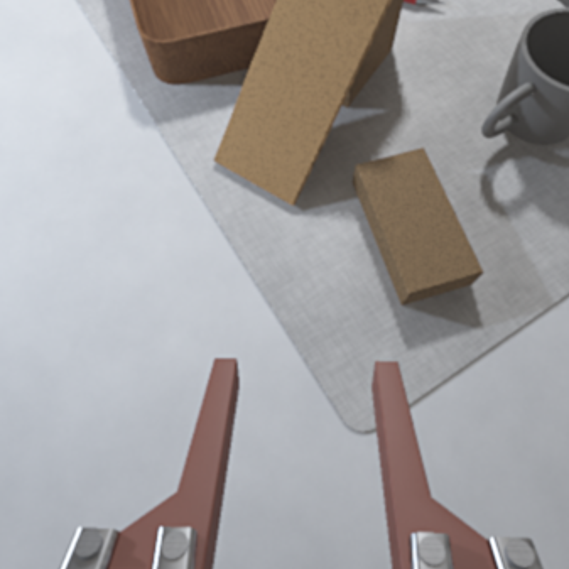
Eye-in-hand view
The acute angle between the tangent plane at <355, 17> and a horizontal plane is 39 degrees.
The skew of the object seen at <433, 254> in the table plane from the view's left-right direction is 74 degrees.
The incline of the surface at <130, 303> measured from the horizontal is 0 degrees.
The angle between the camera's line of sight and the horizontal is 70 degrees.
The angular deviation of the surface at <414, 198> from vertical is 90 degrees.
